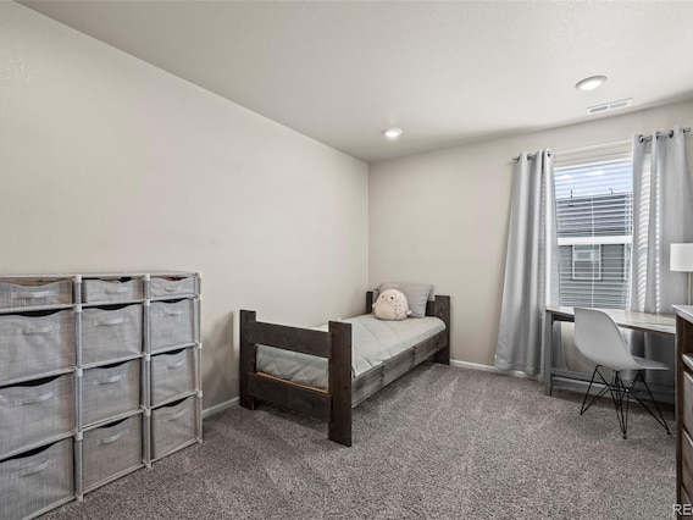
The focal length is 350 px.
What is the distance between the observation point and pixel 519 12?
1.68 metres

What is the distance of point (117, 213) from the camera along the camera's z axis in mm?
2122

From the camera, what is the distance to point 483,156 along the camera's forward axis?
3.53 m

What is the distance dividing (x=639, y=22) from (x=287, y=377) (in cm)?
291

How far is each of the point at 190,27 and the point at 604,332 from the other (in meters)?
3.11

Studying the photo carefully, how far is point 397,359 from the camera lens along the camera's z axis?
2741 millimetres

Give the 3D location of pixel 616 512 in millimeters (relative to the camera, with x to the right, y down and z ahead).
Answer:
(1230, 1146, 1527)

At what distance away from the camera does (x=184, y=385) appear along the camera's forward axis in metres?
2.17

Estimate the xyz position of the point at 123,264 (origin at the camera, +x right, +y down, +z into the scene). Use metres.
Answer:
(-1.33, 0.03, 2.14)

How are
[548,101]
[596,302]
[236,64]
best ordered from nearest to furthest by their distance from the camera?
1. [236,64]
2. [548,101]
3. [596,302]

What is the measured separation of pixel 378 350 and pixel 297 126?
2.11 m

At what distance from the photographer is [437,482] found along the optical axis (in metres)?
1.78

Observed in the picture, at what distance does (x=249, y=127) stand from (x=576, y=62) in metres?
2.35

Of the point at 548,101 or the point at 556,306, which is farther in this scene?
the point at 556,306

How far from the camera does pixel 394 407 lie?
2693mm

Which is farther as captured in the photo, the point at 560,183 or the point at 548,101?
the point at 560,183

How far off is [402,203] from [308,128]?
4.65ft

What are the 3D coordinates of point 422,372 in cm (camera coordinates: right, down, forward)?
(78, 114, 348)

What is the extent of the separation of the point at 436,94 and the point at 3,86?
2.47 metres

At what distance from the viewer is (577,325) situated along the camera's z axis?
2.47 meters

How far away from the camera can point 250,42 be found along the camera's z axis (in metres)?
1.98

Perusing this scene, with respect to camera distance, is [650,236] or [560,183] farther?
[560,183]

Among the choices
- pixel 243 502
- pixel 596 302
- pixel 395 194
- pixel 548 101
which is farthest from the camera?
pixel 395 194
